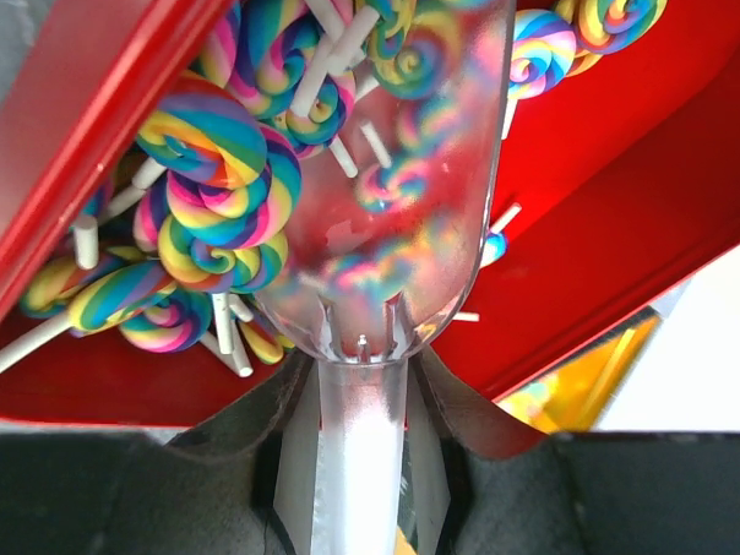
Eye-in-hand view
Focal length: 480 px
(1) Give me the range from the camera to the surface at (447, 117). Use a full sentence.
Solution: In camera coordinates, the surface at (447, 117) has a depth of 9.0 cm.
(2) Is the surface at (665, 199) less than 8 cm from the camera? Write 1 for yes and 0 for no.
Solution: 0
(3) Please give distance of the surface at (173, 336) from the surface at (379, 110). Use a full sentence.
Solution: In the real scene, the surface at (173, 336) and the surface at (379, 110) are separated by 8.3 cm, point to point.
